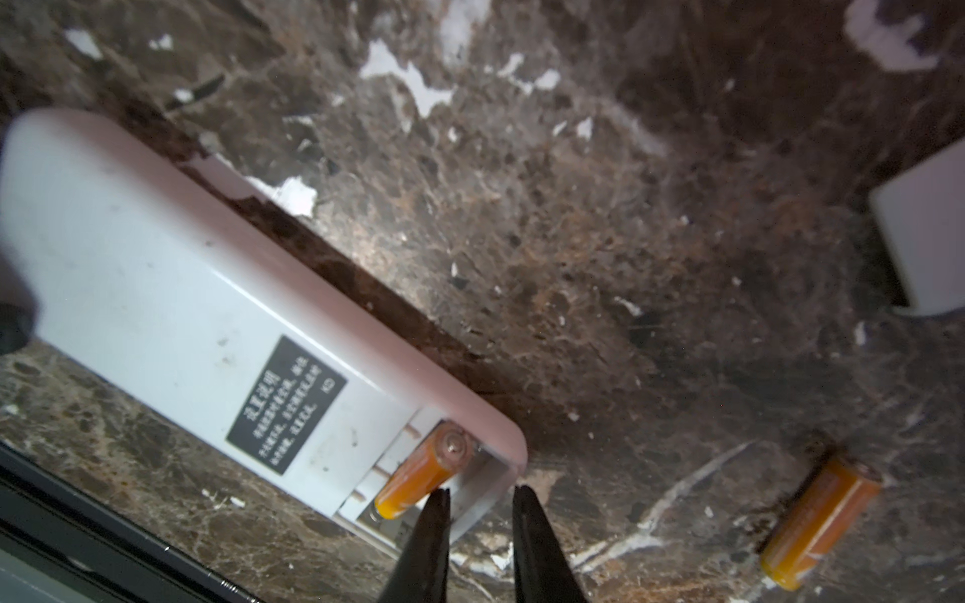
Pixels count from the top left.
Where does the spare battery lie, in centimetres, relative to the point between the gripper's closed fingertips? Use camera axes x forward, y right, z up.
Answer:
0.1, 9.8, -0.3
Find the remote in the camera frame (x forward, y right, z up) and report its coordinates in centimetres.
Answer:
7.4, -6.7, 0.4
